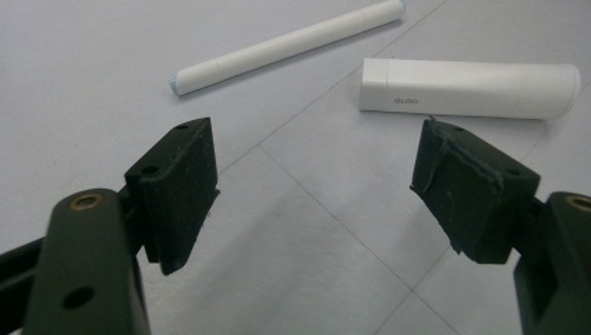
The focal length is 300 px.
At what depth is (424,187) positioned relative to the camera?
0.102 metres

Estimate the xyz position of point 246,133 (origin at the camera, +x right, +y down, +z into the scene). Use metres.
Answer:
(-0.025, -0.018, 0.155)

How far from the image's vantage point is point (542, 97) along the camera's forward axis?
12.9cm

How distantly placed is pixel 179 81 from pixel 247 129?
4.9 cm

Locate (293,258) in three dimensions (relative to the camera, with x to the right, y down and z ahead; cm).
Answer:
(-0.1, 3.7, 12.1)

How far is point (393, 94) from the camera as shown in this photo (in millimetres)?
141

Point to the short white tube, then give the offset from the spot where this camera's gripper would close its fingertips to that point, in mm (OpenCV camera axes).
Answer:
[467,88], offset (72, -30, 26)

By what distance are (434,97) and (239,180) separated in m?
0.098

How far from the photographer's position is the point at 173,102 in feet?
0.562

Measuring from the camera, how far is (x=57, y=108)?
0.177 m

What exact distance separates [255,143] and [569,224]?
0.120m

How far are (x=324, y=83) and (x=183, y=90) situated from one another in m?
0.078

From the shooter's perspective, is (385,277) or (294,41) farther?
(294,41)

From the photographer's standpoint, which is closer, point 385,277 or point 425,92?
point 385,277

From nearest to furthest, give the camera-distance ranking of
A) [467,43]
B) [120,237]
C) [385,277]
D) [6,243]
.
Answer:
1. [120,237]
2. [385,277]
3. [6,243]
4. [467,43]

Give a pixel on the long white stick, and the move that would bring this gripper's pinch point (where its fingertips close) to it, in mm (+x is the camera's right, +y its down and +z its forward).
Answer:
(286, 43), offset (-10, -66, 66)

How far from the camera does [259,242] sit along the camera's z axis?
0.126 meters

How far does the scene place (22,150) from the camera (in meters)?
0.162

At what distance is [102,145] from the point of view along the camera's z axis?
15.9cm
